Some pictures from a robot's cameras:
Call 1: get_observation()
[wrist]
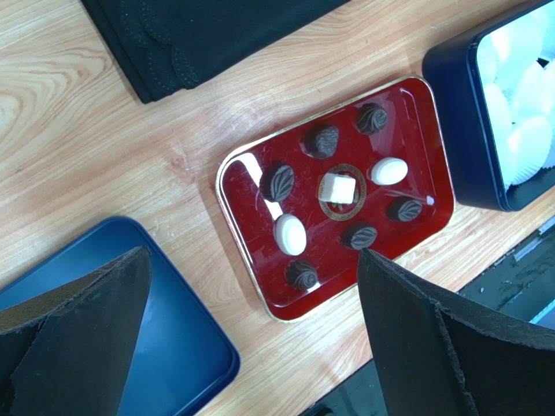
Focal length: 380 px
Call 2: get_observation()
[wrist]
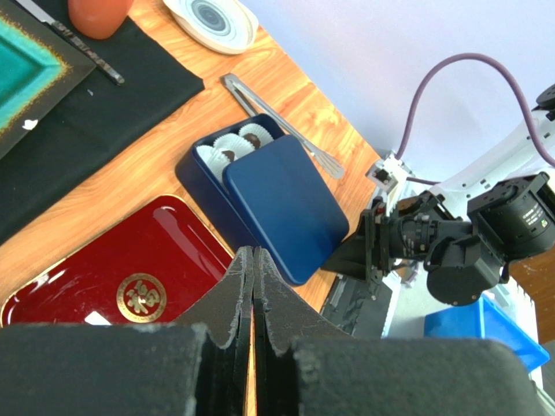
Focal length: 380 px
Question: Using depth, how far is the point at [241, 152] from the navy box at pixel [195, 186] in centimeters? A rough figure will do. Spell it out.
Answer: Eleven centimetres

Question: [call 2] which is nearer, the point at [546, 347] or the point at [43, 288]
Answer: The point at [43, 288]

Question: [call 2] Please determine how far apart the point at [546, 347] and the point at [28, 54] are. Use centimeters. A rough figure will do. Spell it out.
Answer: Four hundred one centimetres

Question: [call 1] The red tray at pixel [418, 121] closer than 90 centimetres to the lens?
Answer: Yes

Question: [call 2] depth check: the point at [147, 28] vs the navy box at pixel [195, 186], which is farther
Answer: The point at [147, 28]

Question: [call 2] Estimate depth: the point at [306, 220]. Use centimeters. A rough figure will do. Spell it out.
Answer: Fifty-four centimetres

